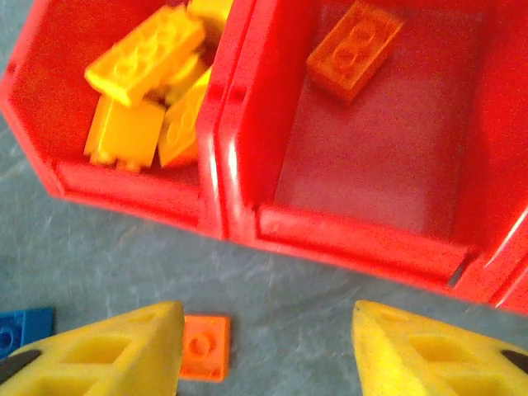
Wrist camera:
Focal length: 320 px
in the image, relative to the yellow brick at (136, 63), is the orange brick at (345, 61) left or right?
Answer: right
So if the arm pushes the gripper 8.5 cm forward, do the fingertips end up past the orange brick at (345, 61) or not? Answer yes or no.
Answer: no
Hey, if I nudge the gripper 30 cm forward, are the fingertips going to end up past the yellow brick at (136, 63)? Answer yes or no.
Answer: yes
